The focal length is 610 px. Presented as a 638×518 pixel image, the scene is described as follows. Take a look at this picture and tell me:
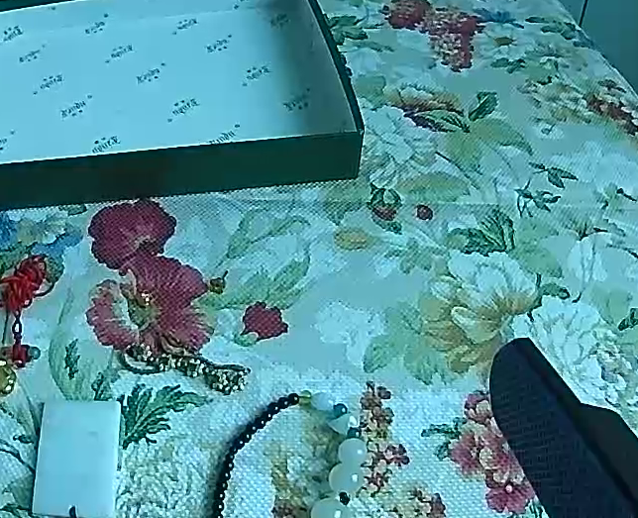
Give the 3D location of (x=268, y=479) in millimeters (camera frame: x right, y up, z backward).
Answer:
(-18, -91, -240)

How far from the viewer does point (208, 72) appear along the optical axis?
1.339 ft

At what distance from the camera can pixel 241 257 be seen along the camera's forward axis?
1.017 ft

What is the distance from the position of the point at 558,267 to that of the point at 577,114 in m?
0.148

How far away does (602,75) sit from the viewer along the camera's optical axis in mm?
438

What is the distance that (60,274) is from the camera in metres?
0.295

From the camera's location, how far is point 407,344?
0.284m

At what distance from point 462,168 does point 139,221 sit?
0.192m

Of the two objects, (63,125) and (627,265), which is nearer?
(627,265)

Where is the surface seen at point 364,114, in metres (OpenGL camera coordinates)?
(0.030, 0.093, -0.390)

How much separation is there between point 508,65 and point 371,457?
322mm

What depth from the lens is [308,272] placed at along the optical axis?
0.307 m

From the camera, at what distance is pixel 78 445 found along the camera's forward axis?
23.6 centimetres

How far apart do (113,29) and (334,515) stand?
395 mm

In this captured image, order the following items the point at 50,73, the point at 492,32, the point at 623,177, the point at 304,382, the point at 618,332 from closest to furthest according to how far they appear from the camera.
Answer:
the point at 304,382 < the point at 618,332 < the point at 623,177 < the point at 50,73 < the point at 492,32

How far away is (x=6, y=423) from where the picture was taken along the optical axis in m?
0.241

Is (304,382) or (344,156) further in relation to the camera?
(344,156)

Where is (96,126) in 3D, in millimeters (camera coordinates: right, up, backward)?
(-142, 84, -367)

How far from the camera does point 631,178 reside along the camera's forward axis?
36.6 cm

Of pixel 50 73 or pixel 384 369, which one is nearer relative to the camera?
pixel 384 369

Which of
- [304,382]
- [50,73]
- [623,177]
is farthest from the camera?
[50,73]

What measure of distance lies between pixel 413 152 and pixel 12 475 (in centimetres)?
28.4

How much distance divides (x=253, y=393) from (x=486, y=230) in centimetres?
15.7
